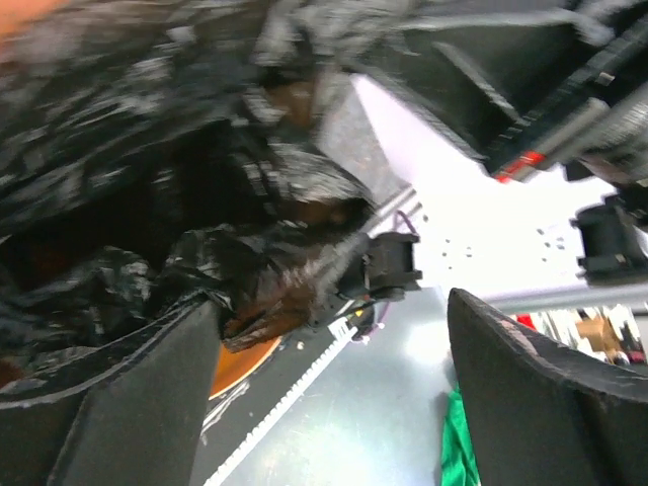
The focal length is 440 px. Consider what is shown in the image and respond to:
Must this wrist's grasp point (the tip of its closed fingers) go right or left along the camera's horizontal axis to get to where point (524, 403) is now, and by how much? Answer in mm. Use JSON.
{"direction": "right", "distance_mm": 35}

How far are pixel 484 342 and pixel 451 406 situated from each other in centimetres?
79.0

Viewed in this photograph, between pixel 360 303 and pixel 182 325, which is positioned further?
pixel 360 303

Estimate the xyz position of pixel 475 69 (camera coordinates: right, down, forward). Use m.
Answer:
(0.057, -0.065, 0.162)

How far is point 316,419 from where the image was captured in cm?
58.3

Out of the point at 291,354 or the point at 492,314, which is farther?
the point at 291,354

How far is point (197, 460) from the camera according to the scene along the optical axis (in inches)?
18.03

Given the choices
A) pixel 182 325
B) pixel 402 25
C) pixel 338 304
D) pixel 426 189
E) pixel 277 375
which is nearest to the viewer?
pixel 182 325

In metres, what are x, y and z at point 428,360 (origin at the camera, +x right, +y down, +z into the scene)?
(0.193, 0.217, 0.798)

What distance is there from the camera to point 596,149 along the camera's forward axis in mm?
203

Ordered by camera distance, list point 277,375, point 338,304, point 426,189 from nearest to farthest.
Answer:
1. point 277,375
2. point 338,304
3. point 426,189

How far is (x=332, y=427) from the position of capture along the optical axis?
0.600 meters

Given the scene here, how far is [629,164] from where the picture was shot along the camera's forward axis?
0.219 metres

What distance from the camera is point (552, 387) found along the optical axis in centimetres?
7.2

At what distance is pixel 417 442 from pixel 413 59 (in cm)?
70.8

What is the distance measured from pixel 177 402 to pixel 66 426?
4.3cm

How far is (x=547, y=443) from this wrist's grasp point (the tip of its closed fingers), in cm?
8.4

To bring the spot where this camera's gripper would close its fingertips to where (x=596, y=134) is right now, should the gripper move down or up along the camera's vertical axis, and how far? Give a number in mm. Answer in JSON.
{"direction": "up", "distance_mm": 63}

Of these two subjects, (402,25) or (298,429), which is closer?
(402,25)

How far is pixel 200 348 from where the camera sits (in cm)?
12.2

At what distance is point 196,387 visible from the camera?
11.8 centimetres

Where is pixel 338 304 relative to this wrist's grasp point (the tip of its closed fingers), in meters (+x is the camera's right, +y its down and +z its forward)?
(0.019, 0.072, 0.502)

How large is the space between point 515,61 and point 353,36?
0.063 meters

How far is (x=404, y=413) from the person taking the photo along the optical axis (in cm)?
71.6

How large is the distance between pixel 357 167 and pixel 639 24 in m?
0.625

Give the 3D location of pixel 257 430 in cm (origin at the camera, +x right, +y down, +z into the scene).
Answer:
(-7.8, 22.1, 51.5)

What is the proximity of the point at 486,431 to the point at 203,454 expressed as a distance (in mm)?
433
